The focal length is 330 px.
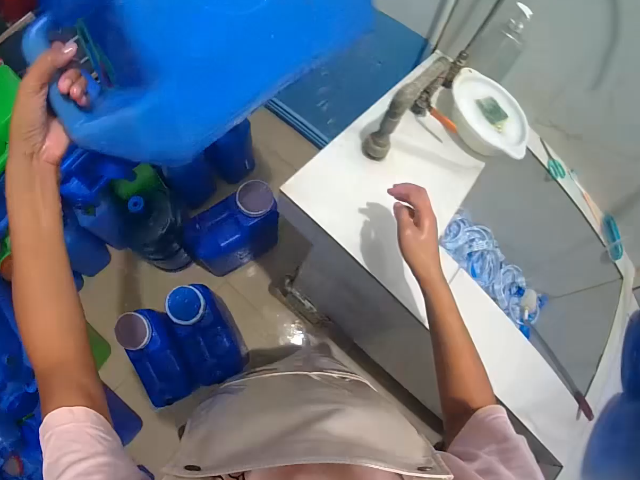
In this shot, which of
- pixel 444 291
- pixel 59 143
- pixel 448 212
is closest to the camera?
pixel 59 143

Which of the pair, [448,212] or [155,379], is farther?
[155,379]

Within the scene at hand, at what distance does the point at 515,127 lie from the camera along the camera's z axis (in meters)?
0.60

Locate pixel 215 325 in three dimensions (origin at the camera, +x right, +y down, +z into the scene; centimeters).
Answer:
(-30.9, 26.3, 93.0)

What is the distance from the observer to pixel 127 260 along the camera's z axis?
123.4 centimetres

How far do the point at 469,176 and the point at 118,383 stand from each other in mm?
1421

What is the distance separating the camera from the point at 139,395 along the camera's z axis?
1.09m

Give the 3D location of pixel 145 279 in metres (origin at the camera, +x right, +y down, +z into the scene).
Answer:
(-0.725, 0.175, 1.230)

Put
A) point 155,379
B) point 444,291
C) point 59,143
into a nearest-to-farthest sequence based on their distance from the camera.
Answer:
point 59,143 → point 444,291 → point 155,379

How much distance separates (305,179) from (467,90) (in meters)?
0.41

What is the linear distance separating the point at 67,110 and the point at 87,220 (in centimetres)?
95.3

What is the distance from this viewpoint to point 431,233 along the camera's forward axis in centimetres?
41.4

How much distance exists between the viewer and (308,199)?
54.7cm

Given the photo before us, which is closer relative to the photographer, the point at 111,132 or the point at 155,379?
the point at 111,132

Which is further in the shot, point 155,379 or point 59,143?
point 155,379

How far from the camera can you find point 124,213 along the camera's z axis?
3.090ft

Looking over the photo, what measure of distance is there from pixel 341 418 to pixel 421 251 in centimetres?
22.2

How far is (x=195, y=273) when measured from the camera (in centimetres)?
132.3

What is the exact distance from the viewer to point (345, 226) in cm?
54.5

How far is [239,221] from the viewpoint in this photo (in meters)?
1.02

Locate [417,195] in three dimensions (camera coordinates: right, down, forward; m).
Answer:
(0.133, -0.058, 0.427)

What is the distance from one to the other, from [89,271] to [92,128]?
1204 mm

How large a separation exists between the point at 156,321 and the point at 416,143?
2.777 ft
